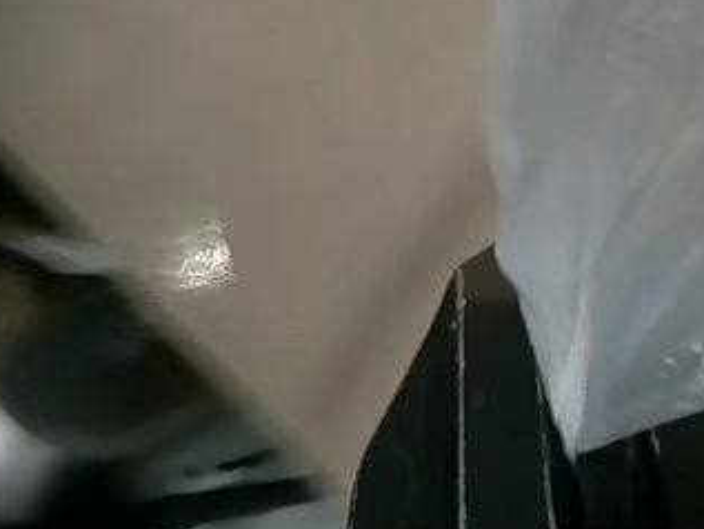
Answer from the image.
the point at (207, 214) range from camera: 0.166 meters
spatial distance the point at (691, 356) to the point at (514, 305): 0.014 meters
distance from the point at (354, 285) to the point at (447, 416): 0.081 meters
direct distance the point at (511, 472)–the point at (207, 214): 0.114 meters
camera-to-point at (514, 305) distance: 0.070 meters
depth at the point at (547, 363): 0.067 meters
